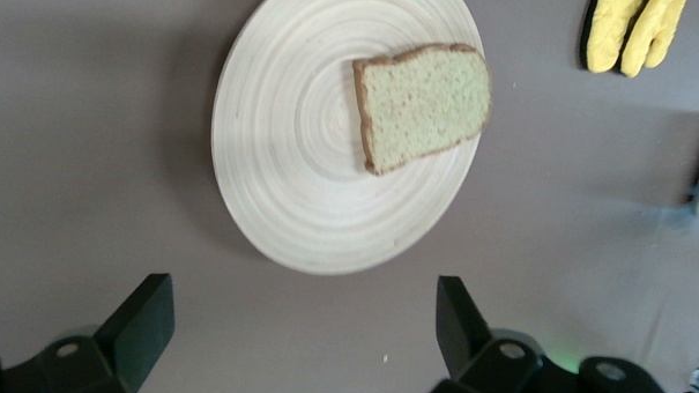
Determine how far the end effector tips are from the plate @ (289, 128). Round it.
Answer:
10 inches
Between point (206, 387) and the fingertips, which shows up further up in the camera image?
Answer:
the fingertips
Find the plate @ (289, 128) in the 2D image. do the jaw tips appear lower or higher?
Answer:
lower
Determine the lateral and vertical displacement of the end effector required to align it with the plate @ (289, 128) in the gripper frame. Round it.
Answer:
left by 1 inch, up by 2 inches
